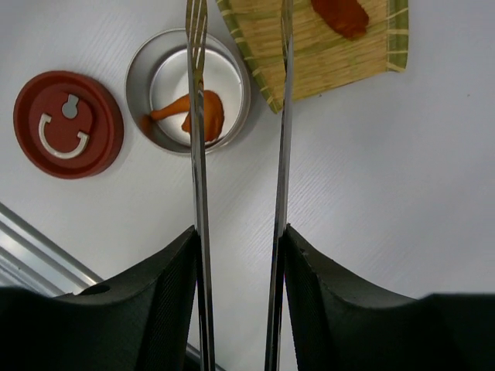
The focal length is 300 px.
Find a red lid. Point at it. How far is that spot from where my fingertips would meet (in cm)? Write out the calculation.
Where the fingertips would meet: at (239, 229), depth: about 14.9 cm
Red lid: at (67, 117), depth: about 32.2 cm
Ahead = object depth - fingertip depth = 32.2 - 14.9 = 17.3 cm
Right of the fingertips: about -18.9 cm
Down from the fingertips: about -9.6 cm
Total distance = sqrt(ahead^2 + right^2 + down^2) = sqrt(17.3^2 + (-18.9)^2 + (-9.6)^2) = 27.4 cm
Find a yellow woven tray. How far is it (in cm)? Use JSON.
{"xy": [329, 62], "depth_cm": 28.4}
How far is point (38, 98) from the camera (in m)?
0.32
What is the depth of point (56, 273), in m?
0.38
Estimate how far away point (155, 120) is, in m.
0.32
